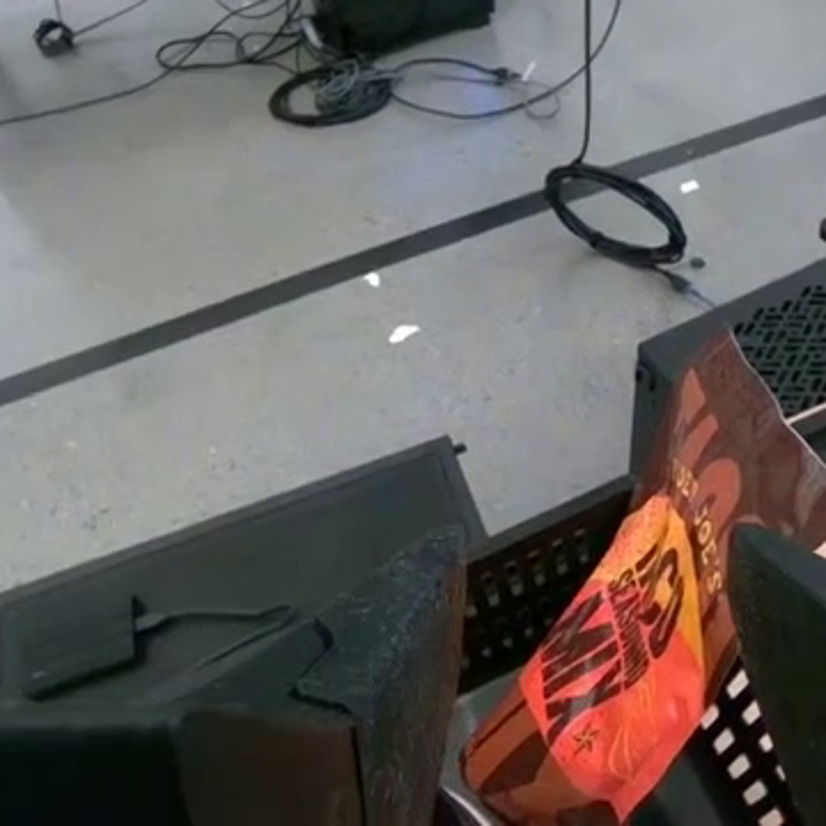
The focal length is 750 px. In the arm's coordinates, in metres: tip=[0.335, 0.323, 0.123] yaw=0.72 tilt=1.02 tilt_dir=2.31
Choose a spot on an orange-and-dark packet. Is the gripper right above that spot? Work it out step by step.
Orange-and-dark packet: pixel (574, 746)
Where the gripper would land: (580, 697)
Gap right in the picture: about -0.002 m
Gap up in the picture: about -0.009 m
Picture right, in the arm's axes = (cos(yaw), sin(yaw)) = (cos(0.72), sin(0.72)) = (0.752, 0.659)
Picture up, in the arm's axes = (-sin(yaw), cos(yaw)) = (-0.659, 0.752)
Move = gap right * picture right + gap up * picture up = -0.002 * (0.752, 0.659) + (-0.009) * (-0.659, 0.752) = (0.004, -0.008) m
Target = tip + move = (0.335, 0.323) + (0.004, -0.008) = (0.339, 0.315) m
Length of the move = sqrt(0.004^2 + (-0.008)^2) = 0.009 m
Lined up (within 0.02 m)? 0.009 < 0.02, so yes
